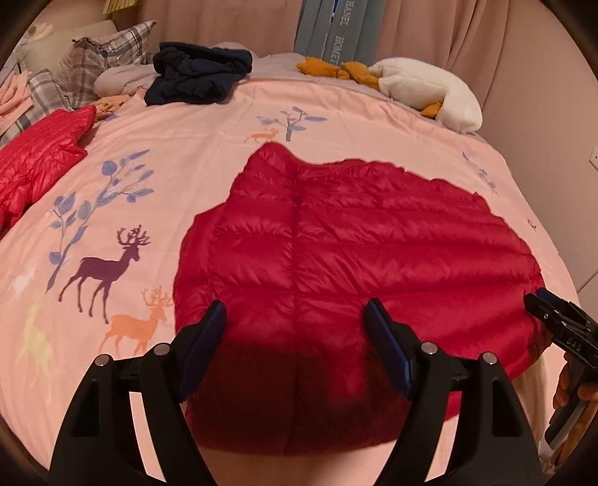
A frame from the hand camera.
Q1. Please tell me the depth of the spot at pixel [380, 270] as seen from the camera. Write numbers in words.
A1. thirteen centimetres

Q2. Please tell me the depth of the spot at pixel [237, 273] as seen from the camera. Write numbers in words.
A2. twelve centimetres

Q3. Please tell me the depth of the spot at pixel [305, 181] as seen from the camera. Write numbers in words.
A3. twenty centimetres

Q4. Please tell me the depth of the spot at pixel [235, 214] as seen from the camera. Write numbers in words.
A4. fifteen centimetres

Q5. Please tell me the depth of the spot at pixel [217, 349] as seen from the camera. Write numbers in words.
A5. ten centimetres

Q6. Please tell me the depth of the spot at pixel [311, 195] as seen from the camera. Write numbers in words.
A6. seventeen centimetres

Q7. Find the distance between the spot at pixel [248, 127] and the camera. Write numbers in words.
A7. forty-one centimetres

